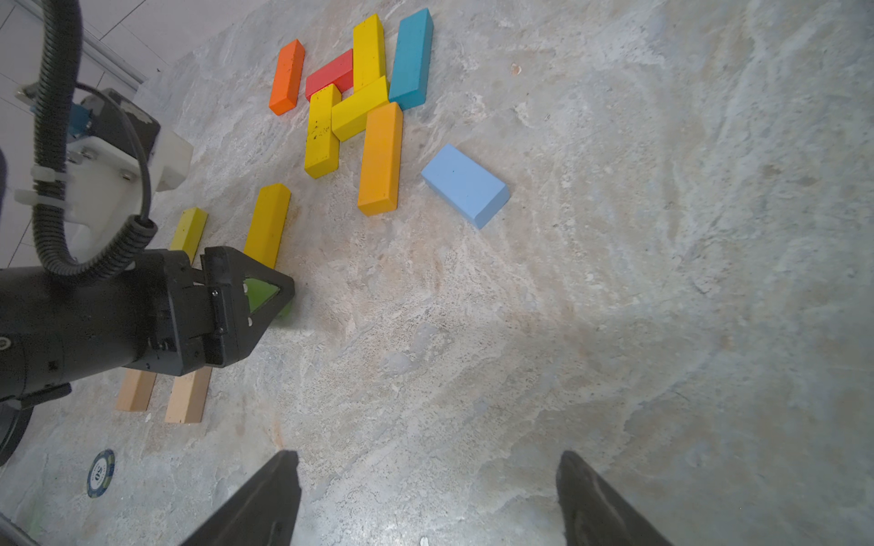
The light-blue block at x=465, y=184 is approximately 1.2 inches in width.
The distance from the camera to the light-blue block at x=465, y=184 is 8.0 inches.
